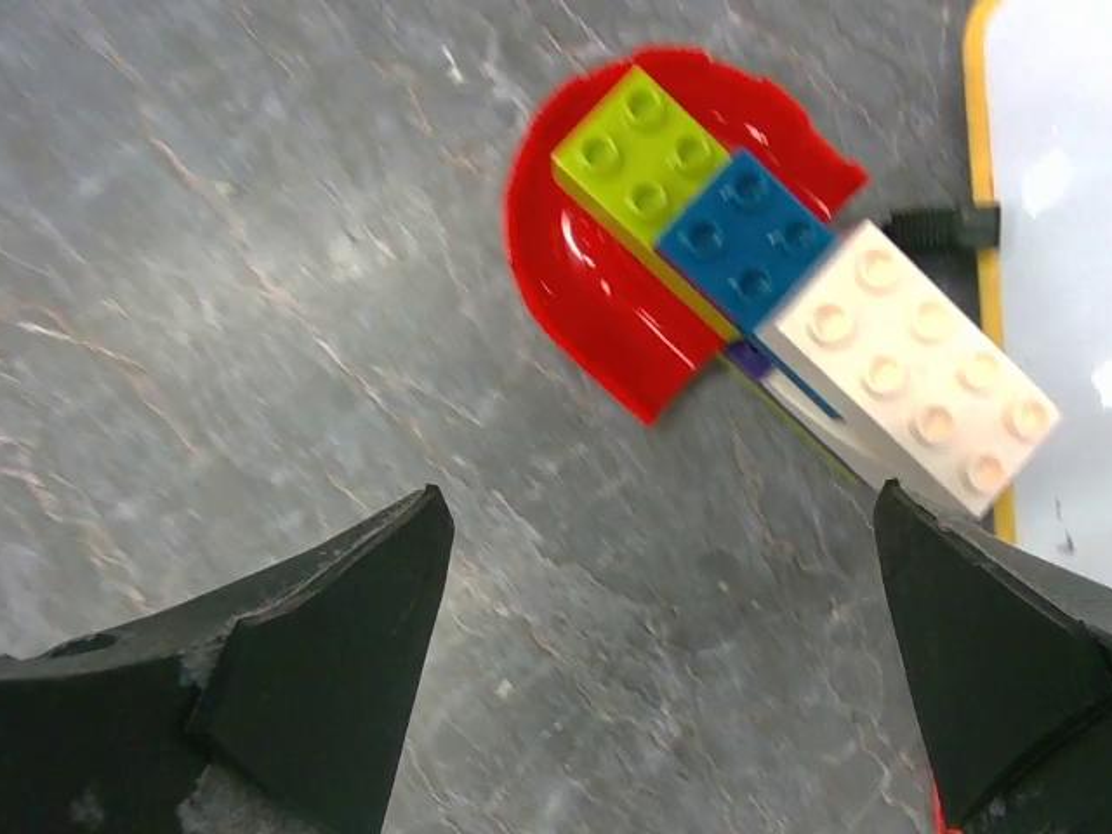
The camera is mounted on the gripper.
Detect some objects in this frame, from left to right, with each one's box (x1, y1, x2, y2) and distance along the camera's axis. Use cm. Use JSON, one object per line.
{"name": "red plastic dish", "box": [504, 47, 867, 424], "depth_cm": 20.7}
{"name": "green toy brick", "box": [553, 66, 730, 252], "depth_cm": 18.3}
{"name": "blue toy brick", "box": [657, 151, 832, 334], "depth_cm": 17.8}
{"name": "white toy brick", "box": [758, 221, 1060, 516], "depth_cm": 16.4}
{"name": "black plastic part", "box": [881, 205, 1001, 257], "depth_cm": 23.6}

